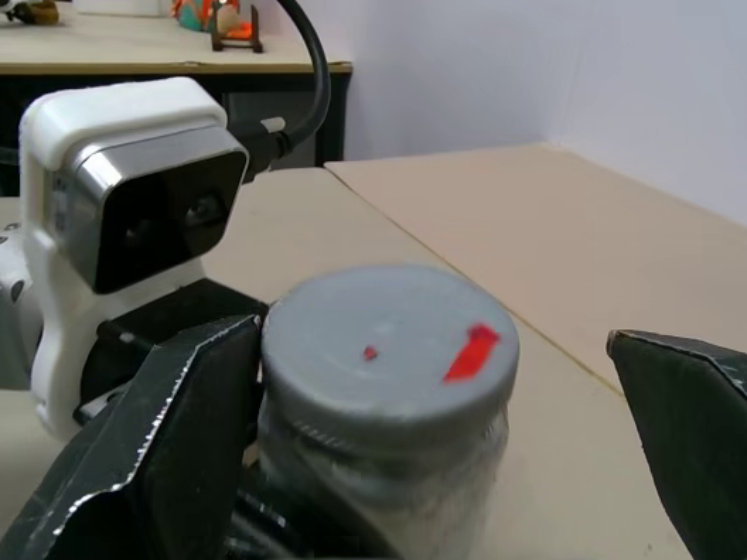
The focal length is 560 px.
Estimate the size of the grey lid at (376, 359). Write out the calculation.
Real size ~ 4.3 cm
Endpoints: (263, 359), (517, 359)
Size in the image = 517 - 263 = 254 px
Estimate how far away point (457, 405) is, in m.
0.09
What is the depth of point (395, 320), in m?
0.10
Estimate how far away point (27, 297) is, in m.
0.17
